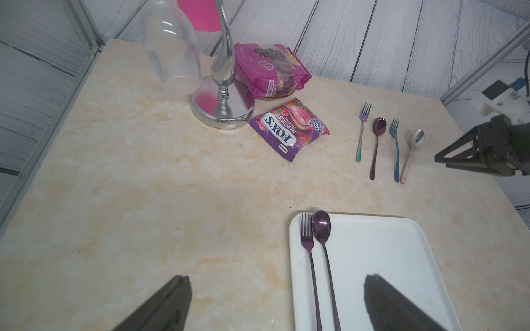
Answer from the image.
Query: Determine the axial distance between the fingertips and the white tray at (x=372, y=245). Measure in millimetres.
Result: 196 mm
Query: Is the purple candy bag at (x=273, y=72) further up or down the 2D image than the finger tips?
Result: up
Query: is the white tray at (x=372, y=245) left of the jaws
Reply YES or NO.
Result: NO
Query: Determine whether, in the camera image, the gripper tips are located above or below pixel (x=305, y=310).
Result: above
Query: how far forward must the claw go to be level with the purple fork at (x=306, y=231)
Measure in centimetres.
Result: 18.6 cm
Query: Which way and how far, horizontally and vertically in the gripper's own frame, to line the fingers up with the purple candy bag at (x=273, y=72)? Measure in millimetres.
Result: right by 11 mm, up by 85 mm
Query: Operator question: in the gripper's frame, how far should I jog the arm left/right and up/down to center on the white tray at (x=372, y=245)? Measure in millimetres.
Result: right by 200 mm, down by 192 mm
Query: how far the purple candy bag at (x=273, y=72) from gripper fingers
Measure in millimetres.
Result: 409 mm
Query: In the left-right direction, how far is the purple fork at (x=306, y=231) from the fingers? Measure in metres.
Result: right by 0.067 m
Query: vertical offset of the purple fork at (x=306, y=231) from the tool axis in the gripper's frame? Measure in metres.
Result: down by 0.149 m
